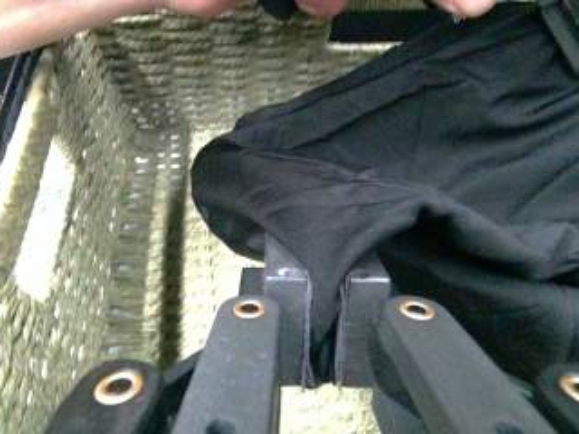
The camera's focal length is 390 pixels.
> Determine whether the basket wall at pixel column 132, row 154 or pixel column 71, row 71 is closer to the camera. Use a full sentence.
Looking at the basket wall at pixel column 132, row 154 and pixel column 71, row 71, the camera sits closer to pixel column 71, row 71.
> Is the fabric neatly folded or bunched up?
The fabric is loosely bunched and draped.
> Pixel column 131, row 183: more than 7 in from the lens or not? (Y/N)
Y
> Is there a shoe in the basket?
No, there is no shoe to be seen in the basket.
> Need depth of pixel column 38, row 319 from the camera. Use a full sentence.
In this image, the depth of pixel column 38, row 319 is roughly 6.1 in.
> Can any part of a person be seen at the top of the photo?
Yes, part of a hand.
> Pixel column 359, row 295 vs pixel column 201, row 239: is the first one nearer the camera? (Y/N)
Y
